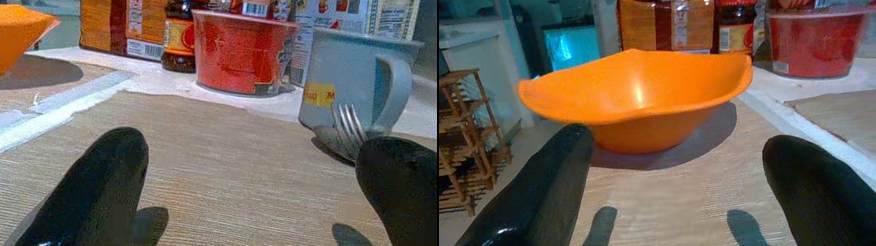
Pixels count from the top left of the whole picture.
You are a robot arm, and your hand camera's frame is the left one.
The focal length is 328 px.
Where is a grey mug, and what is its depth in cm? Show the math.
Position in the image: (357, 86)
Edge pixels: (307, 76), (410, 91)
Apparent size = sqrt((410 - 307)**2 + (91 - 76)**2) = 104 px
True size ~ 7.8 cm
Depth = focal length * true size / apparent size = 328 * 7.8 / 104 = 24.6 cm
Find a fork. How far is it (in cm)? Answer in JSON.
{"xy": [348, 131], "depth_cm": 22.1}
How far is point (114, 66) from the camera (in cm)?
43.0
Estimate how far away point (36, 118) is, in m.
0.209
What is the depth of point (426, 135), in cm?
29.0
